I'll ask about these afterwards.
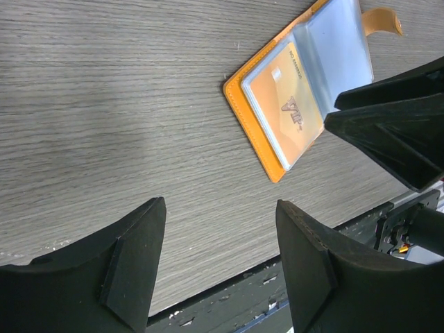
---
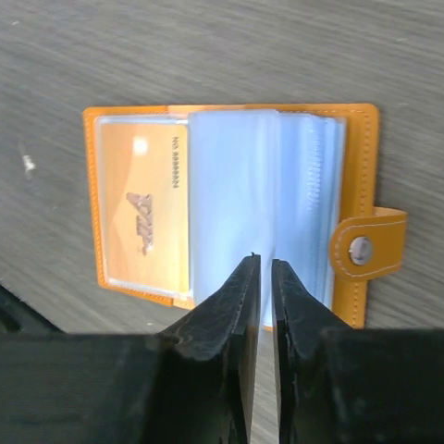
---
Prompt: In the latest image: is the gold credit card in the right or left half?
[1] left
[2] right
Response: [1] left

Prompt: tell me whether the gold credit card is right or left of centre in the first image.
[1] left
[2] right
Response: [2] right

